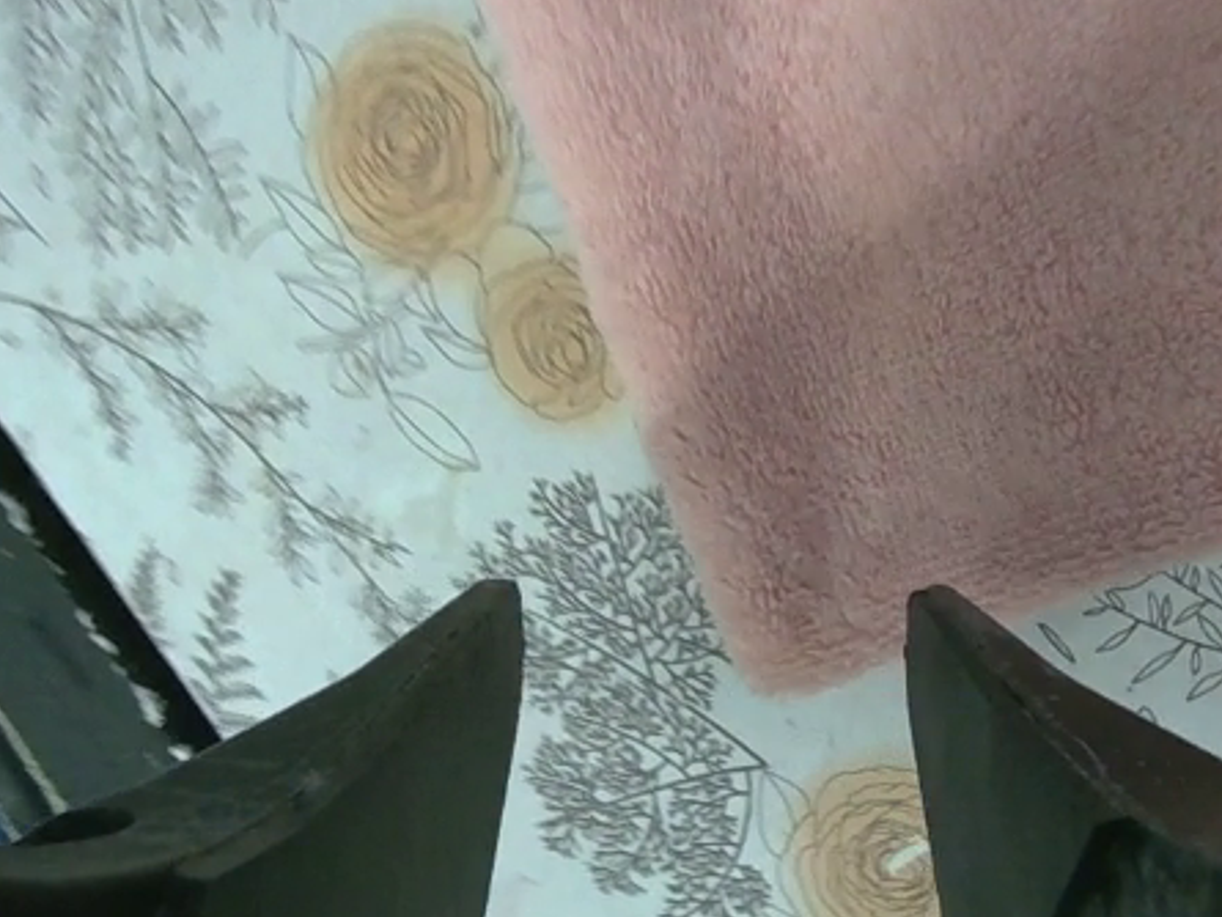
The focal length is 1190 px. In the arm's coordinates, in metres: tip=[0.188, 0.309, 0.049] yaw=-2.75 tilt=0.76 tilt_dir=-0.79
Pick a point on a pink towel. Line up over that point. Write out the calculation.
Pink towel: at (1212, 155)
Spot straight below the gripper: (792, 534)
Error right in the picture ≈ 0.055 m
Error up in the picture ≈ 0.055 m
Picture right, in the arm's axes = (cos(yaw), sin(yaw)) = (cos(-2.75), sin(-2.75)) = (-0.924, -0.382)
Picture up, in the arm's axes = (-sin(yaw), cos(yaw)) = (0.382, -0.924)
Move = error right · picture right + error up · picture up = 0.055 · (-0.924, -0.382) + 0.055 · (0.382, -0.924) = (-0.030, -0.072) m
New position = tip + move = (0.188, 0.309) + (-0.030, -0.072) = (0.158, 0.237) m
Distance to move = √((-0.030)² + (-0.072)²) = 0.078 m
Lined up before the move (within 0.02 m)? 0.078 ≥ 0.02, so no
